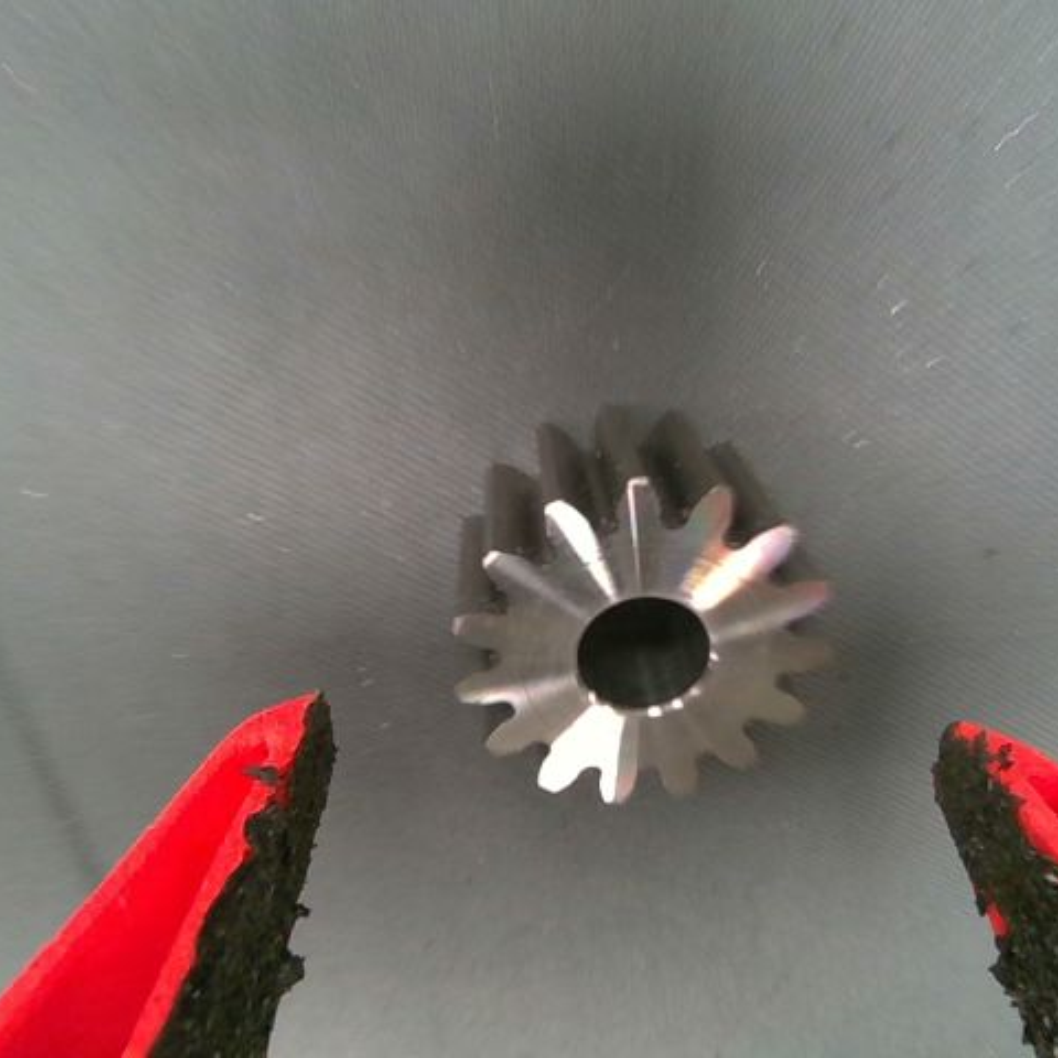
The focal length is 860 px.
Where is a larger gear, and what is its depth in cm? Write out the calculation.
Pixel: (622, 611)
Edges: (635, 784), (647, 436)
Size in pixels = √((647 − 635)² + (784 − 436)²) = 348 px
Actual size ≈ 4.6 cm
Depth = focal length × actual size ÷ size in pixels = 860 × 4.6 ÷ 348 = 11.4 cm
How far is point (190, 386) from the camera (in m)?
0.103
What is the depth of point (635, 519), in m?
0.098
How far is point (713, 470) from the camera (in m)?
0.104
